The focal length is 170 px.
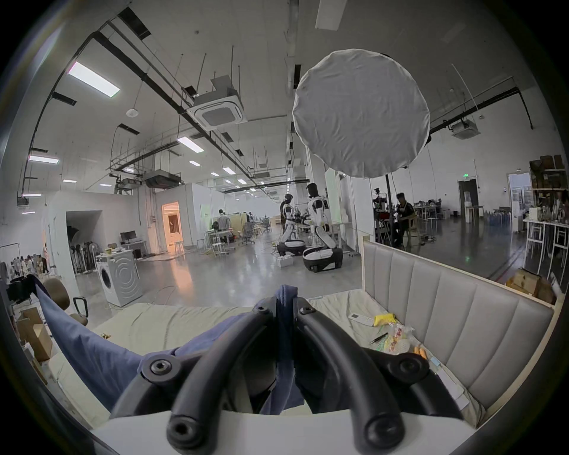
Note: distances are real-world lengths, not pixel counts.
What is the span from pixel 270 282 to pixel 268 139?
7172 millimetres

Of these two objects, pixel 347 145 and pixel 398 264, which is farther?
pixel 347 145

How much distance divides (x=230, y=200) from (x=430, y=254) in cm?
772.4

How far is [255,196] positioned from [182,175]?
12.678 feet

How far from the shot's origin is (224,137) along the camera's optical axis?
6822 mm

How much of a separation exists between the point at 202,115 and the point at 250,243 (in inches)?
198.45

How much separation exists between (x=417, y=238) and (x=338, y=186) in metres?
2.459

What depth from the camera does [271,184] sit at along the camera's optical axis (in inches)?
302.60

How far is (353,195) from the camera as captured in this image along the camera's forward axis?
3278 millimetres

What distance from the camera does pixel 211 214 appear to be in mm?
7391

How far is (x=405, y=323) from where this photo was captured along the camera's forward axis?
0.564 m

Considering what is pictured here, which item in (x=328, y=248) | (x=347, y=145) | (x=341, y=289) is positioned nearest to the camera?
(x=347, y=145)

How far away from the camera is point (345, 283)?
2244 millimetres

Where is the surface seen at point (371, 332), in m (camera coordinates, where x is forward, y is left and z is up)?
(0.619, -0.405, -0.492)

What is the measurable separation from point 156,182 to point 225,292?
630.4 cm

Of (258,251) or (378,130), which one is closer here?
(378,130)

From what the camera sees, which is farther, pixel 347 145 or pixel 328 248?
pixel 328 248

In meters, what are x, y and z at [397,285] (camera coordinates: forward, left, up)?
(0.656, -0.538, -0.276)

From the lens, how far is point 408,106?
563mm

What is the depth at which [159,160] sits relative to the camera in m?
5.986

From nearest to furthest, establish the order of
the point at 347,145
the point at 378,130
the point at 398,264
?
the point at 398,264
the point at 378,130
the point at 347,145

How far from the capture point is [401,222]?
346.6cm

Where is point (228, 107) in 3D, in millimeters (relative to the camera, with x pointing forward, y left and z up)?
(2602, 1082, 2323)
